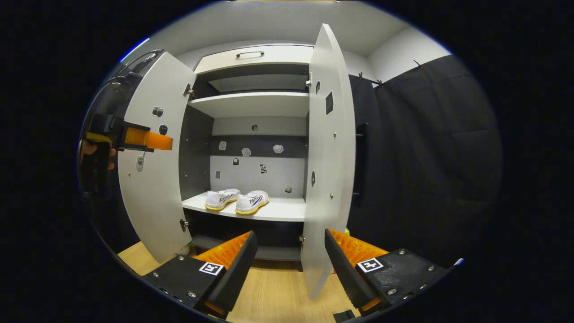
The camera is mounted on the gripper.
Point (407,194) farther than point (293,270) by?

around 0.180 meters

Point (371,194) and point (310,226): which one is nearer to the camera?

point (310,226)

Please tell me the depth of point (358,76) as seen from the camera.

around 0.892 meters

